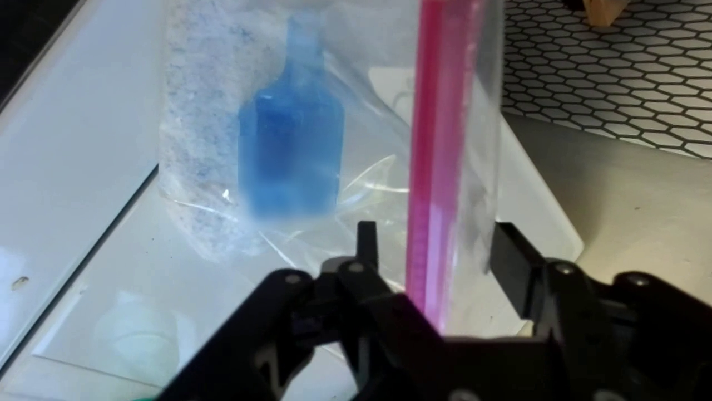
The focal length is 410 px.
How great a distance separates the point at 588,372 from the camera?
0.07 meters

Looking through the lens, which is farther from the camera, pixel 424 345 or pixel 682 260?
pixel 682 260

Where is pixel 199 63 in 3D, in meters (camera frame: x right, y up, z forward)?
(-0.103, 0.090, 0.264)

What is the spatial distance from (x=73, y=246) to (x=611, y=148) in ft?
2.66

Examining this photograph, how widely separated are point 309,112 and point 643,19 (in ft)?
2.49

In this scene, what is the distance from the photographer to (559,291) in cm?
10.6

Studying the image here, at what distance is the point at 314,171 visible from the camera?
0.34 m

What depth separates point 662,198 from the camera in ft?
2.20

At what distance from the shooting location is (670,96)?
68.1 cm

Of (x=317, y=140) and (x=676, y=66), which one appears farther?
(x=676, y=66)

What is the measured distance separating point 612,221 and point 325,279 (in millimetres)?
737

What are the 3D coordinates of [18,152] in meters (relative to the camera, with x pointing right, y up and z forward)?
(-0.195, 0.029, 0.234)

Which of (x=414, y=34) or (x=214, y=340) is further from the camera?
(x=414, y=34)

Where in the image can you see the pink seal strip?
(439,140)

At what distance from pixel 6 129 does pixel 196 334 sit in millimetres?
202

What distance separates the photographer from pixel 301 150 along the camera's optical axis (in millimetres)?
325

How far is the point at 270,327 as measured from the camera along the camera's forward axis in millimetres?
96

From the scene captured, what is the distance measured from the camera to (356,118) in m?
0.34
